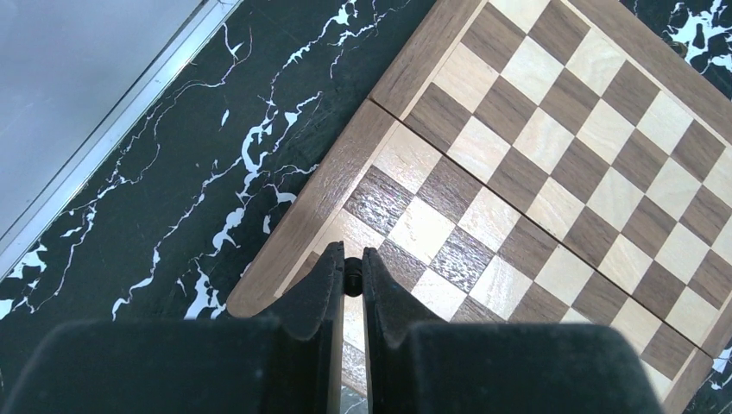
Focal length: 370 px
Can you tell how far the surface at (681, 152) is from the camera?
=> 9.4 inches
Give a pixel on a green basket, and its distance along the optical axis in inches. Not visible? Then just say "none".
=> none
Give the depth of the board located at (552, 147) relative to the camera. Not visible? Then just say "none".
=> 8.9 inches
